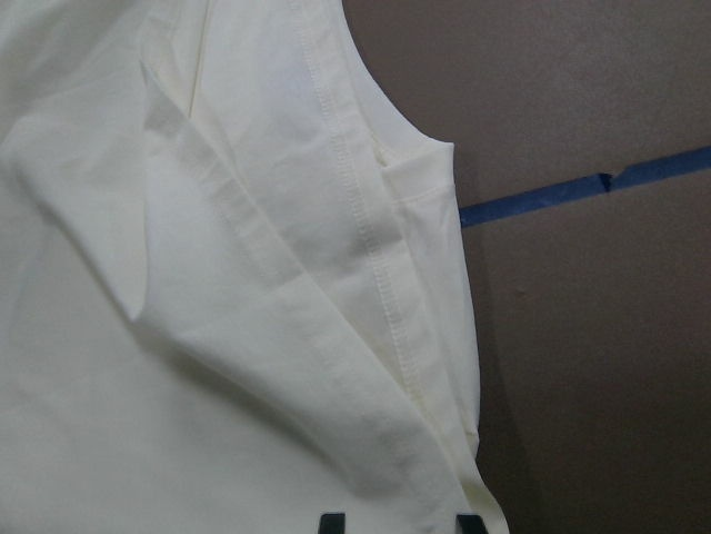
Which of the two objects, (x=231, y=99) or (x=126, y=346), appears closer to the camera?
(x=126, y=346)

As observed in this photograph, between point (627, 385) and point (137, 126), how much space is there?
30.9cm

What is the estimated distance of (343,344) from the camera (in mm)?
239

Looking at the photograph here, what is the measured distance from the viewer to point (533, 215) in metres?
0.24

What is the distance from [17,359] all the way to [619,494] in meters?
0.31

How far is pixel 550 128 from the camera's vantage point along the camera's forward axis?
246 mm

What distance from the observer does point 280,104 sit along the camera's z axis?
297 millimetres

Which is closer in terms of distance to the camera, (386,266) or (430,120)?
(386,266)

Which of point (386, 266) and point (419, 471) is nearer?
point (419, 471)

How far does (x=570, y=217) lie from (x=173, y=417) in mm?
214

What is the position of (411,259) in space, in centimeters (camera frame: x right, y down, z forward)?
(2.6, -0.3, 24.3)

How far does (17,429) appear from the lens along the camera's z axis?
0.28 metres

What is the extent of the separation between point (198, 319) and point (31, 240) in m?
0.15

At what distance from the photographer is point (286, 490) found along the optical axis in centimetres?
23.3

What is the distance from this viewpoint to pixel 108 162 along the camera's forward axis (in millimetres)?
326

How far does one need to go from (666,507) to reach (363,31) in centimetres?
27.3

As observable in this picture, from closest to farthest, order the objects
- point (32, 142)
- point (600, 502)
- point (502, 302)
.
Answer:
point (600, 502) → point (502, 302) → point (32, 142)

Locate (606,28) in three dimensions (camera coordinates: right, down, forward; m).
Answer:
(0.122, -0.116, 0.252)

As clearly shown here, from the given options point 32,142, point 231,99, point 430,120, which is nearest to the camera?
point 430,120

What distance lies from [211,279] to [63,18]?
0.27 metres

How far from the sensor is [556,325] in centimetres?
22.2

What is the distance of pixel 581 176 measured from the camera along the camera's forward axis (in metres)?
0.23

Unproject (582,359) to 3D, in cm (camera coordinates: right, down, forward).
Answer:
(9.5, 4.0, 21.5)
